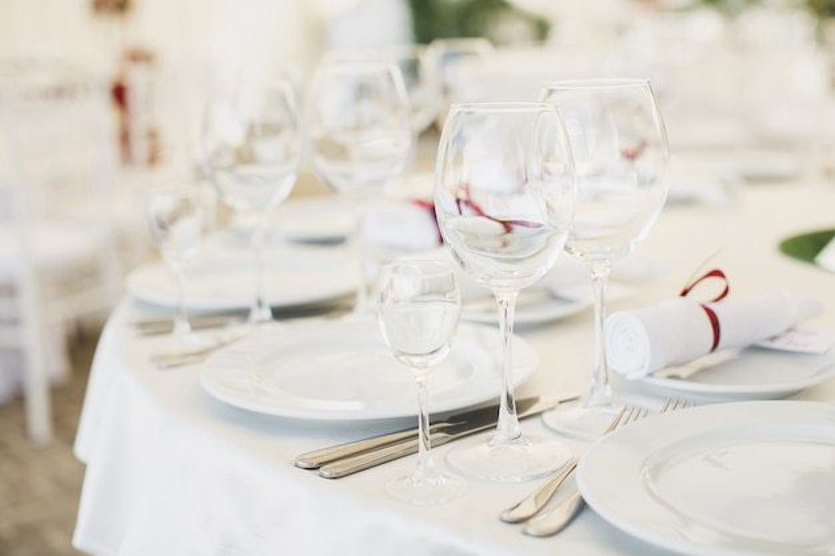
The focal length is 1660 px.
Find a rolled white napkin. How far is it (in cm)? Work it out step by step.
Location: (696, 330)
Edges: (606, 348), (822, 306)
Apparent span = √((822 - 606)² + (348 - 306)²) = 220 px
Real span ≈ 15.5 cm
Distance from the camera = focal length × real span / apparent span = 1660 × 15.5 / 220 = 117.0 cm
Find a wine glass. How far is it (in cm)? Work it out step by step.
Location: (504, 244)
Edges: (502, 103), (510, 479)
Apparent span = √((510 - 502)² + (479 - 103)²) = 376 px
Real span ≈ 22.8 cm
Distance from the camera = focal length × real span / apparent span = 1660 × 22.8 / 376 = 100.7 cm
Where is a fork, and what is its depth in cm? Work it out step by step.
Location: (575, 496)
Edges: (524, 534), (680, 398)
Apparent span = √((680 - 524)² + (534 - 398)²) = 207 px
Real span ≈ 11.8 cm
Distance from the camera = focal length × real span / apparent span = 1660 × 11.8 / 207 = 94.6 cm
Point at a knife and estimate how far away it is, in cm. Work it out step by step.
Location: (400, 435)
Edges: (296, 464), (536, 400)
Apparent span = √((536 - 296)² + (464 - 400)²) = 248 px
Real span ≈ 15.9 cm
Distance from the camera = focal length × real span / apparent span = 1660 × 15.9 / 248 = 106.4 cm
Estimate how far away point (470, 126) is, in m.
1.002
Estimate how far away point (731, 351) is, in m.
1.238
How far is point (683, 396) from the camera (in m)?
1.150
